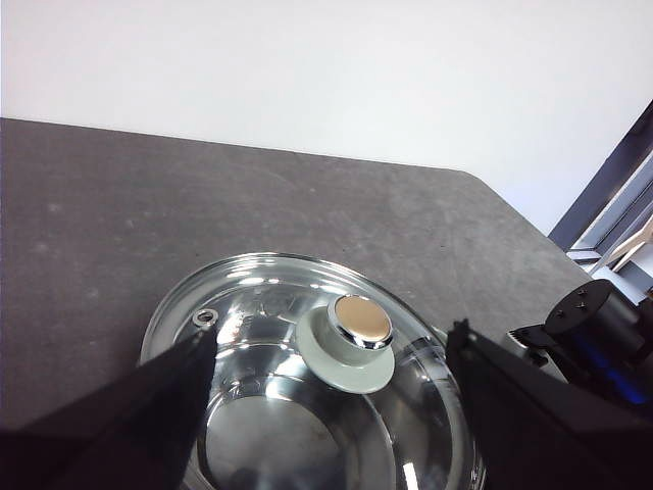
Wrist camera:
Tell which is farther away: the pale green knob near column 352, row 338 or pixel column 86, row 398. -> pale green knob near column 352, row 338
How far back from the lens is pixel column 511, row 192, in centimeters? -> 135.1
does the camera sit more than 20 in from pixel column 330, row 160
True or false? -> true
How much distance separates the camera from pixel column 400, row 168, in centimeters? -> 103.3
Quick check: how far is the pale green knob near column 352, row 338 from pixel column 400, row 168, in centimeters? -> 79.5
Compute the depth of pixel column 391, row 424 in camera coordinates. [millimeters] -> 397
